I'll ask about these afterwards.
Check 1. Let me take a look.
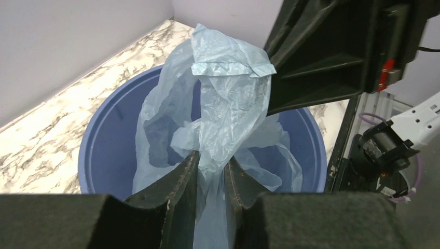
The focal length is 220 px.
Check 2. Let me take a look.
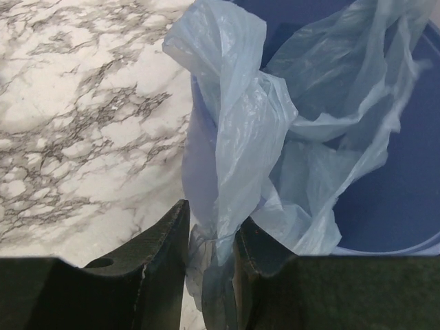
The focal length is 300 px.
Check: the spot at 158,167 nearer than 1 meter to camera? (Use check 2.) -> yes
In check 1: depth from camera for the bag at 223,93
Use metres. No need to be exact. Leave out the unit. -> 0.13
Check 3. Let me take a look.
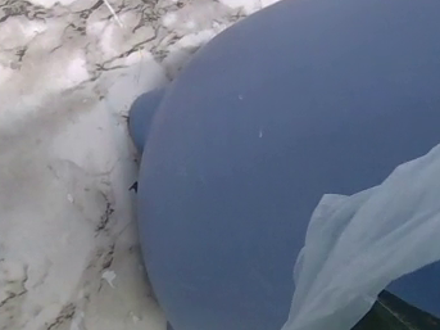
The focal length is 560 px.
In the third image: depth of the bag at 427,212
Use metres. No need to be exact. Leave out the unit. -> 0.11
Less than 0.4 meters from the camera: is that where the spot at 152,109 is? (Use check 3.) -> yes
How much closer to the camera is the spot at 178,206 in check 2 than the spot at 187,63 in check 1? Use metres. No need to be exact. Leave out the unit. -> 0.02
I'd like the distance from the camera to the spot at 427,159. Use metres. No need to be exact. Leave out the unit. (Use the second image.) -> 0.27
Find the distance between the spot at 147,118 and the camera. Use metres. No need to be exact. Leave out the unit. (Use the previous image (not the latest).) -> 0.46
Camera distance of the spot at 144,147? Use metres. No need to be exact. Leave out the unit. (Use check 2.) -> 0.45
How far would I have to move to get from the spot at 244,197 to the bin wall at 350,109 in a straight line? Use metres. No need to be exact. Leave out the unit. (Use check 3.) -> 0.05
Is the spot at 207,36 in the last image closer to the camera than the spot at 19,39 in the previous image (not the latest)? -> yes
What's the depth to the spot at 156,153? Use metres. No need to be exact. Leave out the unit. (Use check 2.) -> 0.45
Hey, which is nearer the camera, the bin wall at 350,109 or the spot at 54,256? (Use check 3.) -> bin wall at 350,109
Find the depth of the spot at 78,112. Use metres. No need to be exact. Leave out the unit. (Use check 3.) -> 0.26
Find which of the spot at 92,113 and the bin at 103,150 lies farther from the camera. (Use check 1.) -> spot at 92,113
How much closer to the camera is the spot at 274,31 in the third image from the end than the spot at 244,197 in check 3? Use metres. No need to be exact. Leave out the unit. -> 0.05
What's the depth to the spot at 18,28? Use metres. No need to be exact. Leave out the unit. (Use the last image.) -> 0.24
